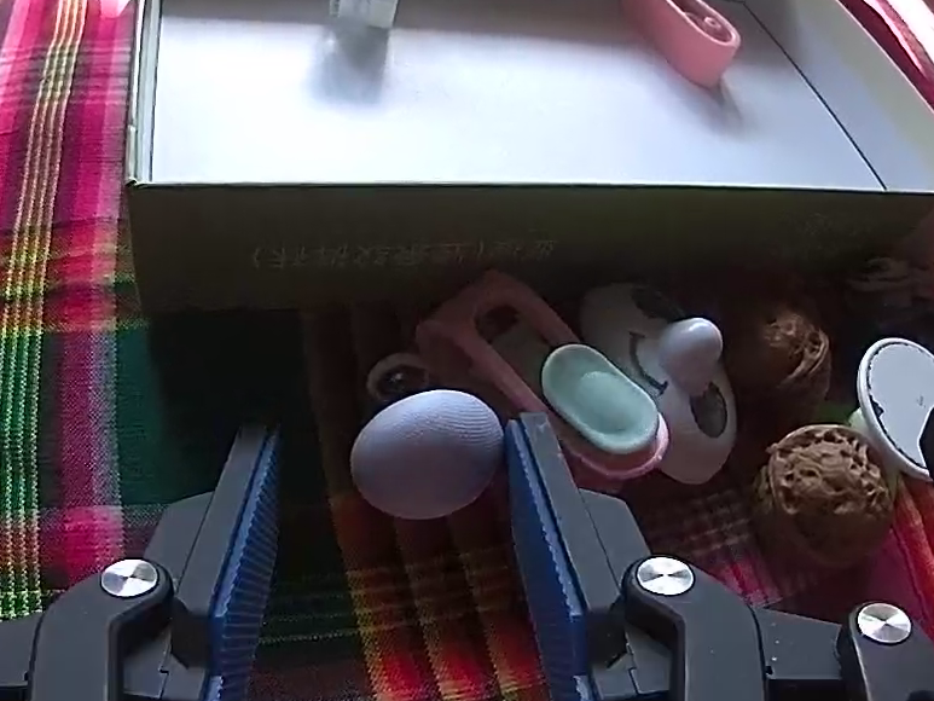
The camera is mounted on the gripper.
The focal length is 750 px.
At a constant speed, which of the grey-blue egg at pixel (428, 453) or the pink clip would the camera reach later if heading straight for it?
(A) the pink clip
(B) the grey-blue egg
A
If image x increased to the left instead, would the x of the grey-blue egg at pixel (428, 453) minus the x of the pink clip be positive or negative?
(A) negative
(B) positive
B
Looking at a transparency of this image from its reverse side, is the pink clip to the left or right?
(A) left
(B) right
A
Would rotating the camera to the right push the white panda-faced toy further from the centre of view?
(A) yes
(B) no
B
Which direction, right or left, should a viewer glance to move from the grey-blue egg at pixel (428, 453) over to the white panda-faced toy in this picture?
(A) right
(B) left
A
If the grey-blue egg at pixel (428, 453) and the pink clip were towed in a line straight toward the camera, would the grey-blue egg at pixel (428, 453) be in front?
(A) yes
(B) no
A
